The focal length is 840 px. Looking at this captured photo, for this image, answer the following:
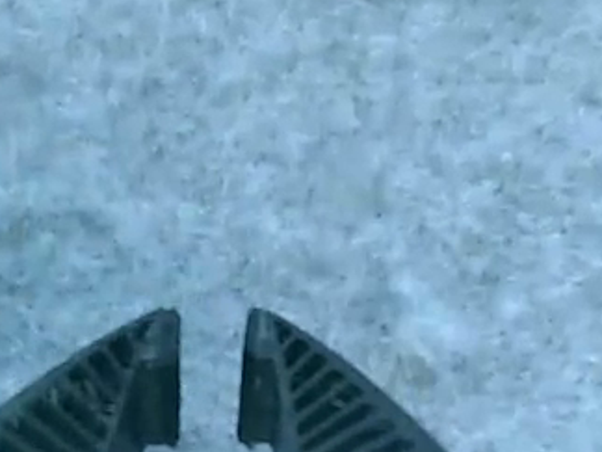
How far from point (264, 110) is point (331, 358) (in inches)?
1.88

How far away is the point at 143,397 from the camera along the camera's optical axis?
0.369 feet

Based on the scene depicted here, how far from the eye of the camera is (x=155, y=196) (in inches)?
5.47

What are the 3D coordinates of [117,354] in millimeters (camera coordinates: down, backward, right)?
(18, -115, -25)

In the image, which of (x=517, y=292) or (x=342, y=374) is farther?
(x=517, y=292)

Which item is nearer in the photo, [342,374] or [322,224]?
[342,374]

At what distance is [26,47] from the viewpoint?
0.453 feet

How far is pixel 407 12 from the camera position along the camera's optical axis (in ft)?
0.49

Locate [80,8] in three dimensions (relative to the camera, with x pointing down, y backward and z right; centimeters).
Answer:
(-3.7, -14.0, -3.8)

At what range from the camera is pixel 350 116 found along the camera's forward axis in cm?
14.6

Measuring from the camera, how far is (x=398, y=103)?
0.15 meters

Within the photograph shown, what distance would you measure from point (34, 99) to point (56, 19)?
0.048 ft

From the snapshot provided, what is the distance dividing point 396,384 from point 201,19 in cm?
7.0

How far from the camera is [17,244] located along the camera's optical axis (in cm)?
13.4

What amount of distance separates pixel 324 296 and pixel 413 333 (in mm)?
16

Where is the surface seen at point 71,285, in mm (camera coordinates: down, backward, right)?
(10, -135, -37)

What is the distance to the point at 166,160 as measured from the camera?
0.459 ft

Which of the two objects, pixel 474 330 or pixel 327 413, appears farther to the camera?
pixel 474 330

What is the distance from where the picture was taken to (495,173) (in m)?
0.15

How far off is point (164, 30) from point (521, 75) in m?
0.06

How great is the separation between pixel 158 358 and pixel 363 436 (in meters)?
0.03
